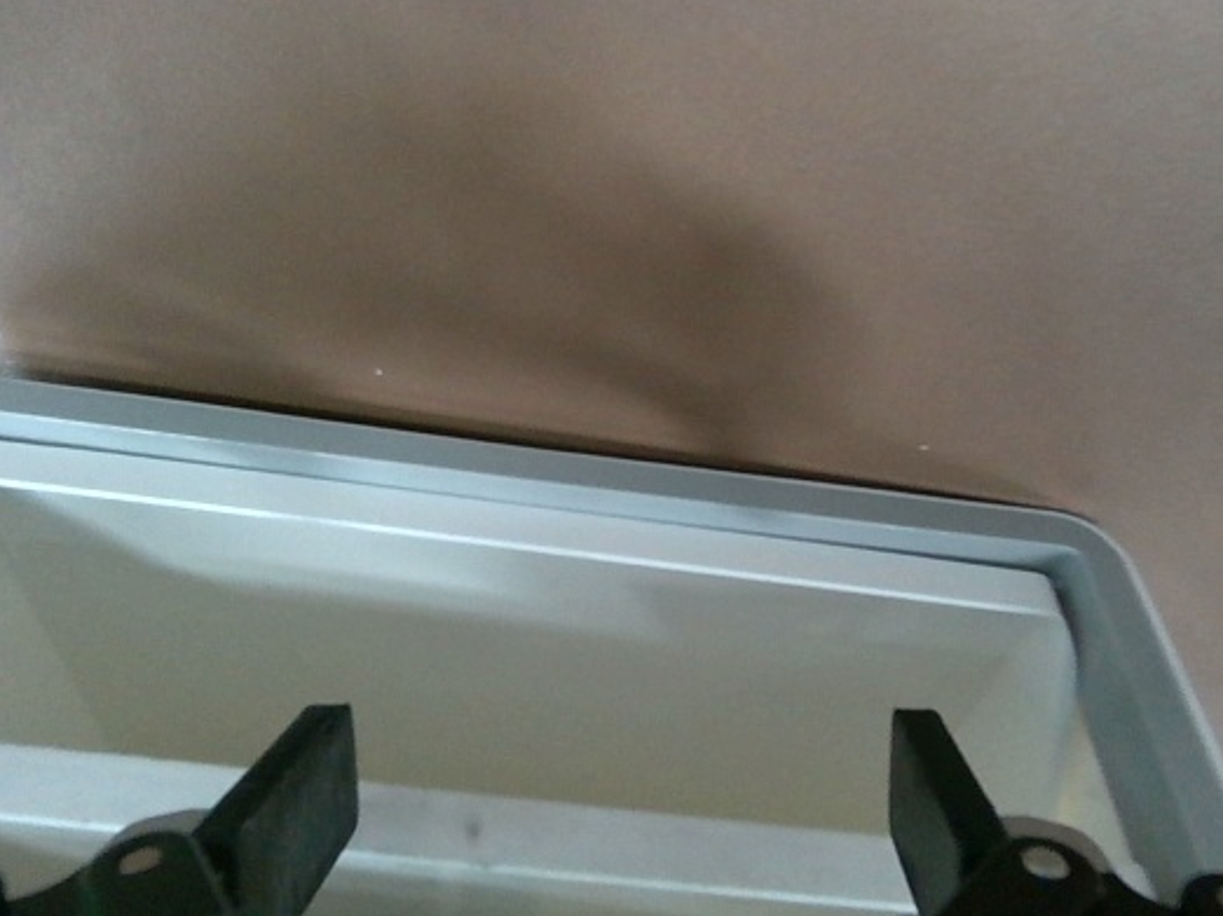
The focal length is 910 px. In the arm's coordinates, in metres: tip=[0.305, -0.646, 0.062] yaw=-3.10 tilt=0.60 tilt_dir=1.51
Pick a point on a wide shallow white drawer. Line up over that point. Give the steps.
Wide shallow white drawer: at (511, 617)
Going straight down, the gripper lands at: (622, 758)
Offset right in the image: about -0.033 m
Offset up in the image: about -0.022 m (measured parallel to the ground, though from here the point appears above the landing spot)
Image right, in the arm's axes = (cos(yaw), sin(yaw)) = (cos(-3.10), sin(-3.10)) = (-0.999, -0.042)
Image up, in the arm's axes = (-sin(yaw), cos(yaw)) = (0.042, -0.999)
Move = offset right * image right + offset up * image up = -0.033 * (-0.999, -0.042) + (-0.022) * (0.042, -0.999) = (0.032, 0.023) m
Goal = tip + move = (0.305, -0.646) + (0.032, 0.023) = (0.337, -0.623) m
Distance to move = sqrt(0.032^2 + 0.023^2) = 0.039 m
Lined up before moving (within 0.02 m)? 0.039 >= 0.02, so no
